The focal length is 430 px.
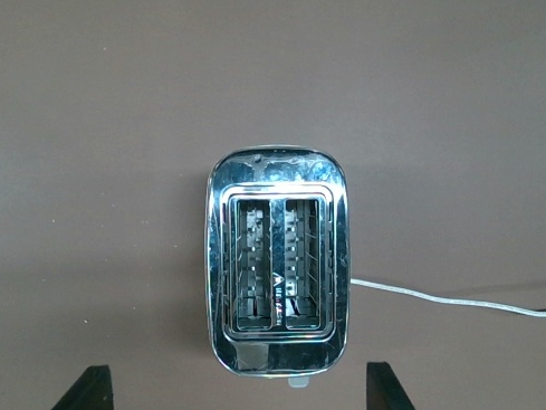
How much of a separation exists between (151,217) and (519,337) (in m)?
0.588

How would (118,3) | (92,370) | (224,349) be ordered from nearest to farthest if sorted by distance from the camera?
(92,370) → (224,349) → (118,3)

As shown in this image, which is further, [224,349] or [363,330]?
[363,330]

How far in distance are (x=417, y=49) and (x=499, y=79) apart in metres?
0.134

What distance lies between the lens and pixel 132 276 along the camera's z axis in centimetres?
63.1

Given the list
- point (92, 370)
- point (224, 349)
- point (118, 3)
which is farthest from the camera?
point (118, 3)

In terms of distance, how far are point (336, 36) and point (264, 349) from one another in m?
0.458

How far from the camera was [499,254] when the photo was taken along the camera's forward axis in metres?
0.656

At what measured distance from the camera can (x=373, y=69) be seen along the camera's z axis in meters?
0.649

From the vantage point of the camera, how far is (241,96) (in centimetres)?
64.0

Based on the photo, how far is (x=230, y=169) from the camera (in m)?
0.458

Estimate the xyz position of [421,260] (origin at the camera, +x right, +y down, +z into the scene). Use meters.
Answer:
(0.223, 0.084, 0.651)

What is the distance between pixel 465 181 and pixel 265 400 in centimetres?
44.6

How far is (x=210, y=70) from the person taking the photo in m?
0.638

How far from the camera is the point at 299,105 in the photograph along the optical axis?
2.112 ft

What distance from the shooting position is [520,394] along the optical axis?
65.7 centimetres

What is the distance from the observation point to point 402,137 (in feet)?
2.132

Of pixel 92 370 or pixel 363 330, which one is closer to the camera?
pixel 92 370

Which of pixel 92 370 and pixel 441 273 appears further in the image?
pixel 441 273

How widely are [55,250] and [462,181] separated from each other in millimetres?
614

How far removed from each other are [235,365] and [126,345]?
9.81 inches

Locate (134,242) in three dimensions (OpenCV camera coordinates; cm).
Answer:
(-20.4, 5.6, 63.1)

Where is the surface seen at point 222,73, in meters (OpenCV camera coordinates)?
(-0.074, -0.194, 0.639)
